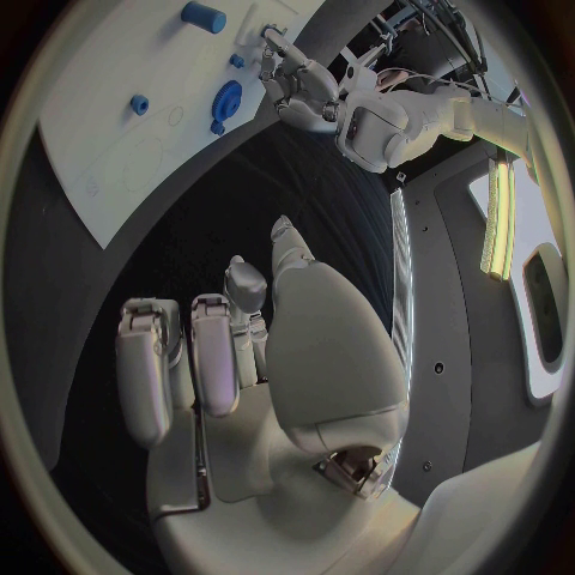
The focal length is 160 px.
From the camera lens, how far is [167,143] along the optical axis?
0.477 feet

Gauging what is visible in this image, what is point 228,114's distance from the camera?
0.632 ft

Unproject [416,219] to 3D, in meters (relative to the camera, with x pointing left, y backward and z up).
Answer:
(-1.835, -1.703, 0.756)

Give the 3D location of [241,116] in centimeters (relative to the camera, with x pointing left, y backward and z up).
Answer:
(9.1, -26.8, 29.8)

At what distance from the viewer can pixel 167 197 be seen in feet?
0.819

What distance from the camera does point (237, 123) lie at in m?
0.280

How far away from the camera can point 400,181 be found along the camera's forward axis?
2292 mm

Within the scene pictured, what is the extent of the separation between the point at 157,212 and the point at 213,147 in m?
0.170

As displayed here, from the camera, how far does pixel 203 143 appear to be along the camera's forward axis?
221mm

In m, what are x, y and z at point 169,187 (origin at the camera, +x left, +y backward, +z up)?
(0.218, -0.240, 0.154)

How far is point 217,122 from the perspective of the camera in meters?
0.202

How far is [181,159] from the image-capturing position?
7.86 inches

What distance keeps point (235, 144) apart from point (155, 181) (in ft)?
0.961

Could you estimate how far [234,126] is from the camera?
27.4 centimetres
